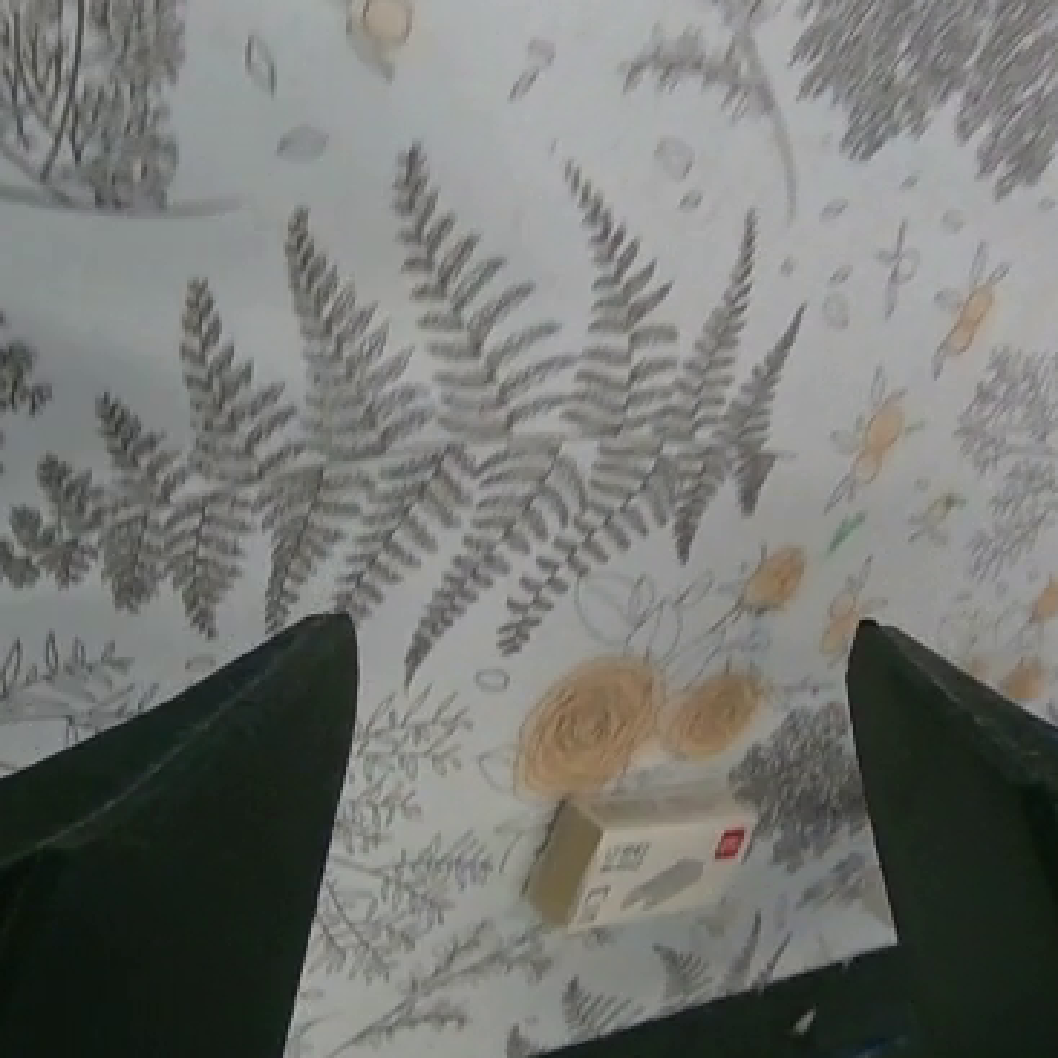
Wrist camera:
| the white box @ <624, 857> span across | 3.1 cm. |
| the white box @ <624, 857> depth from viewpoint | 26.4 cm. |
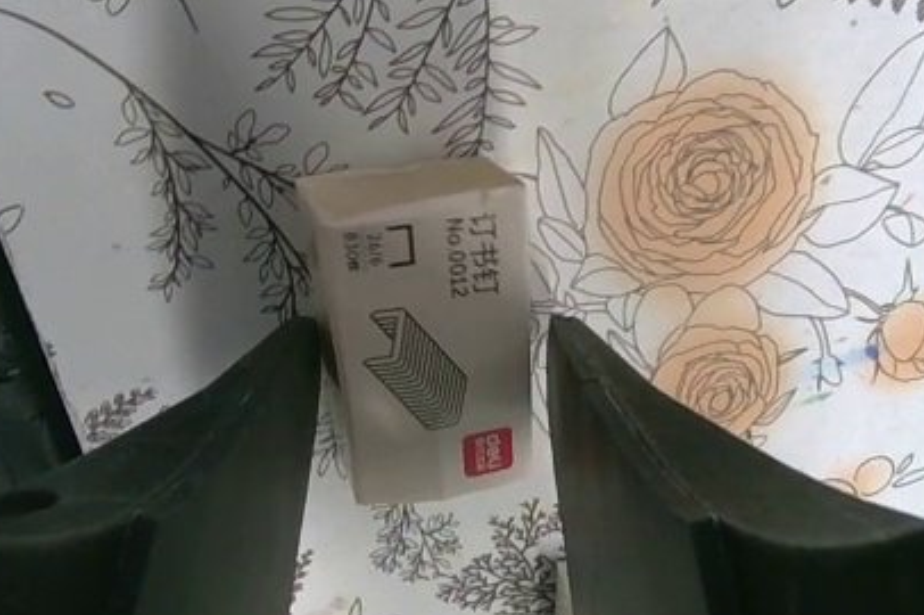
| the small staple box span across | 3.1 cm. |
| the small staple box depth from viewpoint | 13.0 cm. |
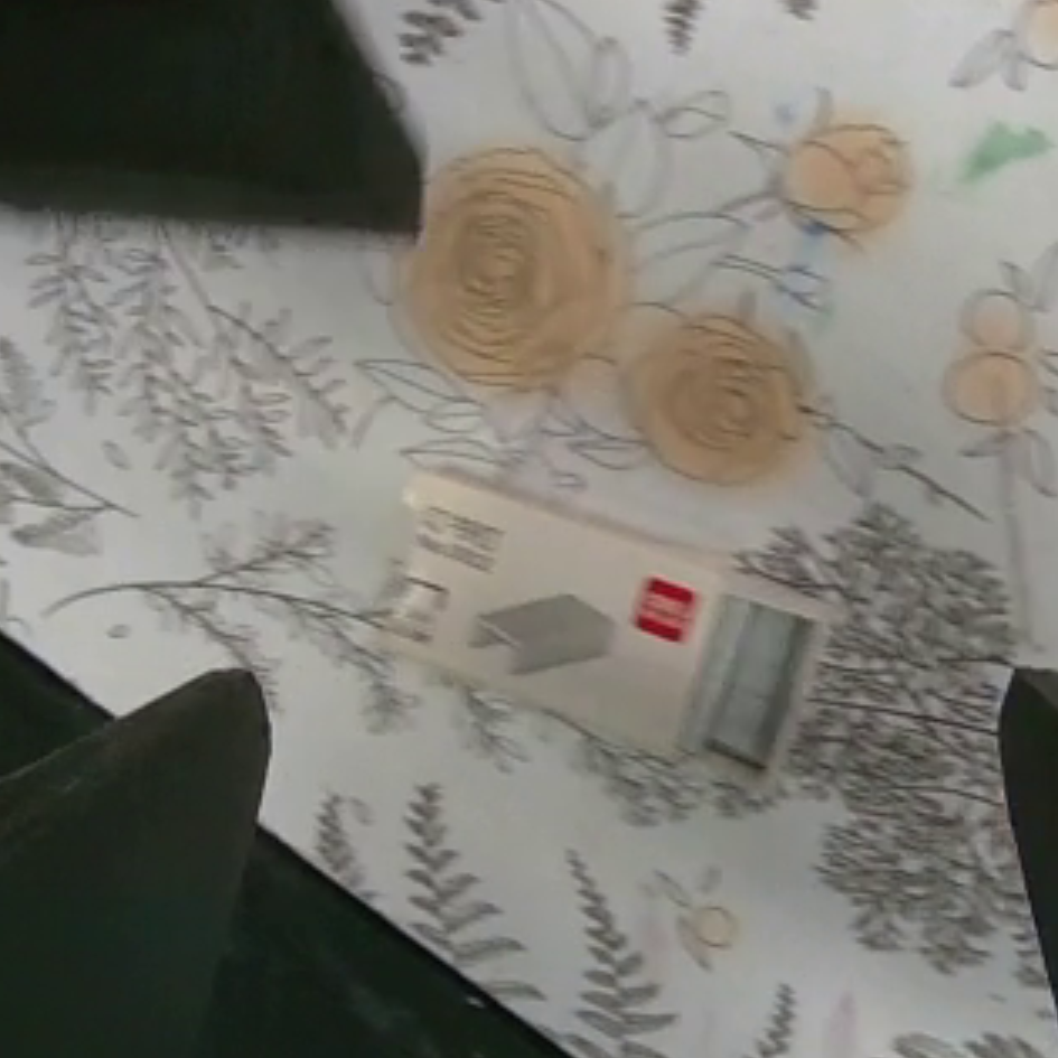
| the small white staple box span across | 3.5 cm. |
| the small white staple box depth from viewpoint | 22.2 cm. |
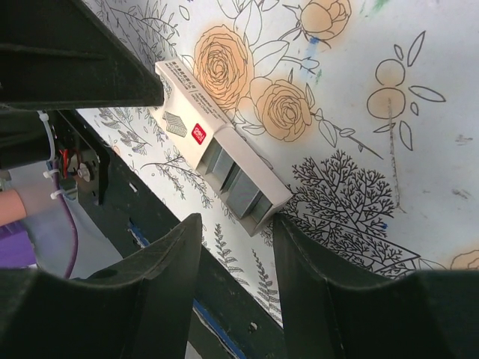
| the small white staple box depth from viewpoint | 14.5 cm. |
